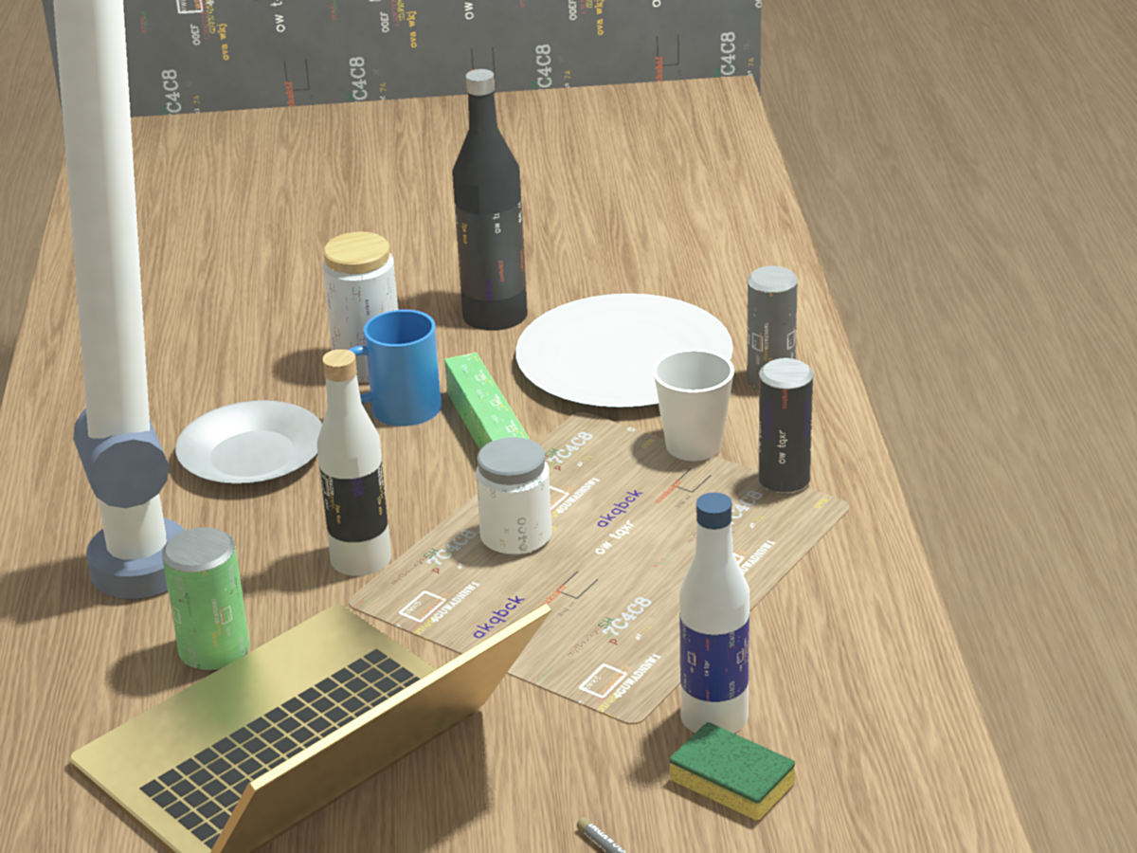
width of the can @ column 785, row 426? In m, please.

0.05 m

Which is nearest the camera out of the laptop and the plate @ column 249, row 442?
A: the laptop B: the plate

A: the laptop

I need the width of the bottle @ column 351, row 474.
A: 0.06 m B: 0.12 m

A: 0.06 m

Tell me how long the can @ column 785, row 426 is, end to end.
A: 0.14 m B: 0.07 m C: 0.05 m D: 0.10 m

A: 0.14 m

